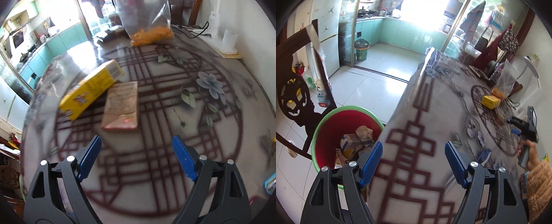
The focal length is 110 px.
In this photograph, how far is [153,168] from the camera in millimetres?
132

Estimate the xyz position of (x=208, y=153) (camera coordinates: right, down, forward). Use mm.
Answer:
(111, 71, 128)

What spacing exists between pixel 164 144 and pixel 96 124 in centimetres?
12.1

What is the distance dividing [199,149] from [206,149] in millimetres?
13

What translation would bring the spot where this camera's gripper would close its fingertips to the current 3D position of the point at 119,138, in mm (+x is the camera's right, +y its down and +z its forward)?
(-29, 12, 33)

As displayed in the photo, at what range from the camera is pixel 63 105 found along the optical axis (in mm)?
147

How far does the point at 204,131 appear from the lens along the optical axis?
0.482ft

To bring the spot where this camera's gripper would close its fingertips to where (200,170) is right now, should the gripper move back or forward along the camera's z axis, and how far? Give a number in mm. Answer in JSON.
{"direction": "back", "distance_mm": 72}

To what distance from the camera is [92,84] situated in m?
0.165

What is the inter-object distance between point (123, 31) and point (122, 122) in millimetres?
384

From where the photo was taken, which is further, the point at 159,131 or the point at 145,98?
the point at 145,98

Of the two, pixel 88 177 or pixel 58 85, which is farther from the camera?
pixel 58 85

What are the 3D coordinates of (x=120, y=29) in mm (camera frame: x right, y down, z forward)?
(-70, -327, 348)

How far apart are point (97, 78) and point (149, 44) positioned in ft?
0.756

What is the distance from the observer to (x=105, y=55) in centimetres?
30.2

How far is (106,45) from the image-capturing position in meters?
0.346

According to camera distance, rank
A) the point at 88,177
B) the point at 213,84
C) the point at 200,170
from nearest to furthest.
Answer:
the point at 200,170 → the point at 88,177 → the point at 213,84

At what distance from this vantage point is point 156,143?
5.93 inches

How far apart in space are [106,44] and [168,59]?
25.2cm

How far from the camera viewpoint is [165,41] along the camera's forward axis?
1.000 ft

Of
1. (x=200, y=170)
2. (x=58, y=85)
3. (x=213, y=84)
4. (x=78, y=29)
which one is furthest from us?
(x=78, y=29)

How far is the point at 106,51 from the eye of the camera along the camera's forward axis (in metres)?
0.317

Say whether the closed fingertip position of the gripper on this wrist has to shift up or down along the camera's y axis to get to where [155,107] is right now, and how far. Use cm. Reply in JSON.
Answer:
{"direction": "up", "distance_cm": 3.9}

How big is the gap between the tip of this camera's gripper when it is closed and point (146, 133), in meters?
0.034

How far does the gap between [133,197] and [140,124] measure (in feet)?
0.389

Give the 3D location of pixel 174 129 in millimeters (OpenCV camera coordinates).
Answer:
(57, 34, 157)

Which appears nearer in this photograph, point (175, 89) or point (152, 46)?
point (175, 89)
